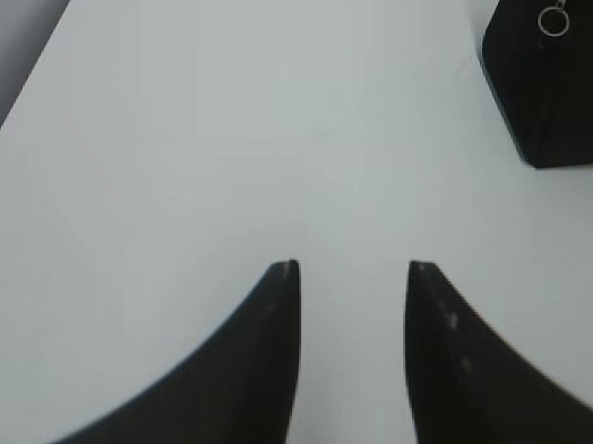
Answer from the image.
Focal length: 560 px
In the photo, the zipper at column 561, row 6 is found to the right of the gripper.
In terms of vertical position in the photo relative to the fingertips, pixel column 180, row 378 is further down.
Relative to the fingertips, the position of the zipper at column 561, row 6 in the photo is higher.
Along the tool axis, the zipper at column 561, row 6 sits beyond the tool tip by 12 in.
